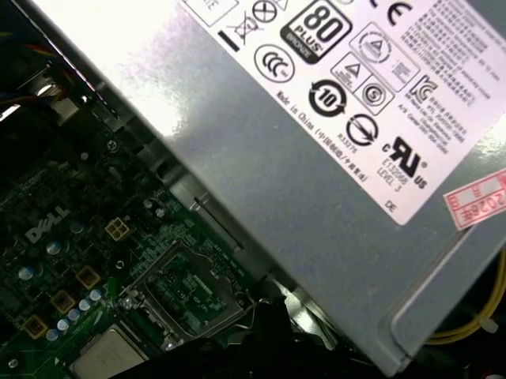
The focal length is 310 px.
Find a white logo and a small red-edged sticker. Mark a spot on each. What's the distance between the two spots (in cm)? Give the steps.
White logo: pixel (34, 234), depth: about 17.8 cm
Small red-edged sticker: pixel (480, 199), depth: about 5.6 cm
Difference in the image plane: about 16.9 cm
Depth difference = 17.8 - 5.6 = 12.2 cm
Total distance = sqrt(difference in the image plane^2 + depth difference^2) = sqrt(16.9^2 + 12.2^2) = 20.8 cm
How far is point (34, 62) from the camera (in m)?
0.146
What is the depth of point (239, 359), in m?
0.093
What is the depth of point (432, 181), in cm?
5.5
